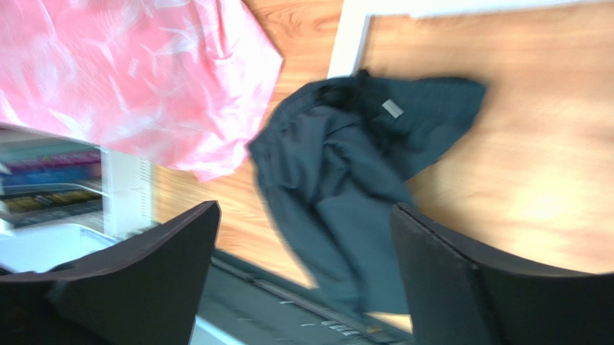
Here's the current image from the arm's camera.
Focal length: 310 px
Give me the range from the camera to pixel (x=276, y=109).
38.8 centimetres

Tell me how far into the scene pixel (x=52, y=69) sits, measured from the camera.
32.9 centimetres

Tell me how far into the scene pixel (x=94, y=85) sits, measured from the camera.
36.1 centimetres

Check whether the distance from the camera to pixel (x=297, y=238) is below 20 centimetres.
no

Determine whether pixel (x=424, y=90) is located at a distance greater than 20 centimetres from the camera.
yes

